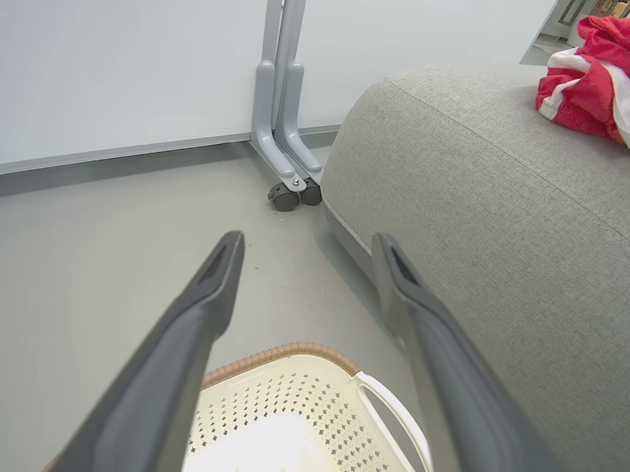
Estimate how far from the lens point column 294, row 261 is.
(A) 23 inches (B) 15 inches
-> (A)
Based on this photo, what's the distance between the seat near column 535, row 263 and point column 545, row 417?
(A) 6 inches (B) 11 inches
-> (A)
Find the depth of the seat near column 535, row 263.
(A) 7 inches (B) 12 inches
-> (B)
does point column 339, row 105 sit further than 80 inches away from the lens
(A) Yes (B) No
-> (B)
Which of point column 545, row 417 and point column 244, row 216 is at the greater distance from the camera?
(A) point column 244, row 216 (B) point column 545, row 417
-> (A)
